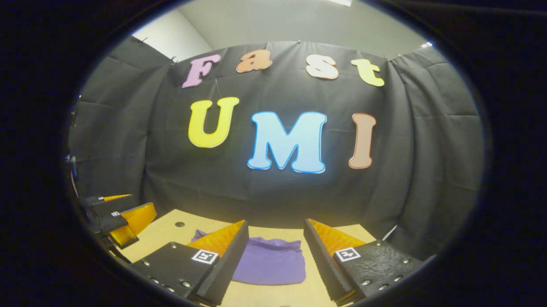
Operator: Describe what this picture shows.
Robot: A fisheye view shows black gripper jaws with orange inner surfaces over a table with a purple cloth, in front of a black curtain with colourful letters on it.
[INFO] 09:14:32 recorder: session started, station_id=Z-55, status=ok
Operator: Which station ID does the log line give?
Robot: The station ID in the log line is Z-55.
Operator: Where along the depth axis is the point at (271, 142), counting from the camera in mm? Leave out the unit.
Robot: 611
Operator: In this picture, how far from the camera is the point at (216, 182) in mm? Leave out the unit.
Robot: 637
Operator: From the camera's viewpoint, is the point at (298, 258) closer in than the point at (273, 65)?
Robot: Yes.
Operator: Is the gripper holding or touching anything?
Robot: Nothing that can be clearly seen
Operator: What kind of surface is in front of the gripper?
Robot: A light tan tabletop
Operator: Calculate the distance from the tabletop seen at (170, 228) to the point at (368, 79). Report lengths in mm. Leave out the unit.
Robot: 1374
